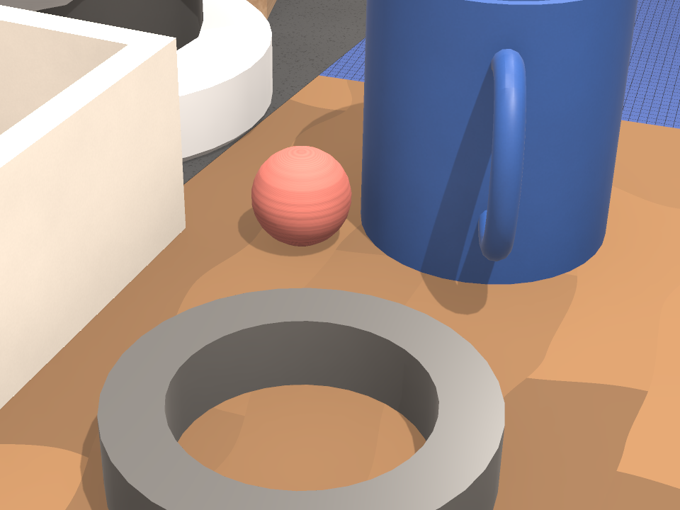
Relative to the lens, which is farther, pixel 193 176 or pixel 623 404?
pixel 193 176

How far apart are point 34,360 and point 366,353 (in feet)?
0.340

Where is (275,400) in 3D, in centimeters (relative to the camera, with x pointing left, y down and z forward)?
(2.0, 4.4, 41.5)

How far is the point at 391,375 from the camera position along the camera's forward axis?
407 mm

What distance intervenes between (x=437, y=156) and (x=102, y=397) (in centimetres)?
14.4

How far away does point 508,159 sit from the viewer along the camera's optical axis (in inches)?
16.01

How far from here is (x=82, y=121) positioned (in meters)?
0.417

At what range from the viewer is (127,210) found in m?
0.456

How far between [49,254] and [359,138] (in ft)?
0.607

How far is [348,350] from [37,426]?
95 millimetres

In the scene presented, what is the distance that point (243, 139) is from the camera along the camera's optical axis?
563 millimetres

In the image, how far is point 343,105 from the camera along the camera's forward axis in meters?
0.593

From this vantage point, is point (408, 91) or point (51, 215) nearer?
point (51, 215)

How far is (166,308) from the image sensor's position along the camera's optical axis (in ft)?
1.497

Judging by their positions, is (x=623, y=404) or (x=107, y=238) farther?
(x=107, y=238)

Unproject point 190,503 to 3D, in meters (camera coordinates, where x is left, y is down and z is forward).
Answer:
(0.038, 0.062, 0.340)

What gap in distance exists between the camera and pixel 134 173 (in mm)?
455

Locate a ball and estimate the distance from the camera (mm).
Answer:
(301, 195), 469 mm
